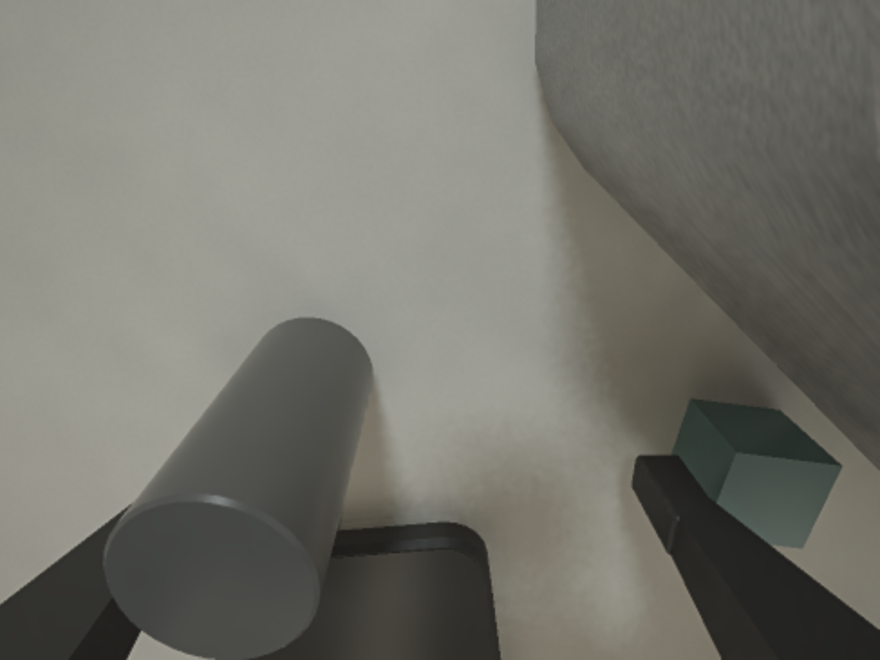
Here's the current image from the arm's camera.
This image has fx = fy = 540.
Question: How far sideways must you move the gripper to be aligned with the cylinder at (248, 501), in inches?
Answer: It comes to 0.8 inches to the left.

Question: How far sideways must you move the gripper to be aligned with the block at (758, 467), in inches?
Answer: It comes to 2.4 inches to the right.

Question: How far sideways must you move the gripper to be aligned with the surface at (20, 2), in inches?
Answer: It comes to 2.8 inches to the left.

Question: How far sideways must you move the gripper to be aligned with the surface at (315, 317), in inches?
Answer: It comes to 0.9 inches to the left.

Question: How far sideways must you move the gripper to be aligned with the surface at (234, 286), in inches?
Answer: It comes to 1.6 inches to the left.

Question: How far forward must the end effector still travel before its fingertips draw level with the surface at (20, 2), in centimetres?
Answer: 1.5 centimetres ahead.

